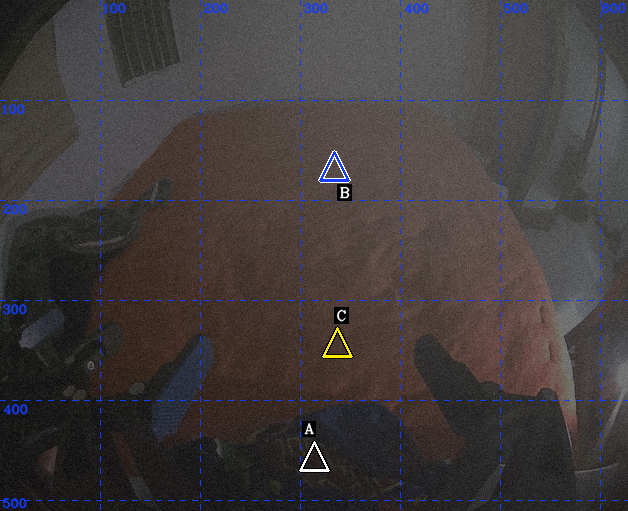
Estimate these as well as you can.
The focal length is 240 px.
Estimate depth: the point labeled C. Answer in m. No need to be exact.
0.36 m
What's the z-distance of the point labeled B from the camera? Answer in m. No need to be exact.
0.66 m
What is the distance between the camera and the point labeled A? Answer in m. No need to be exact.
0.22 m
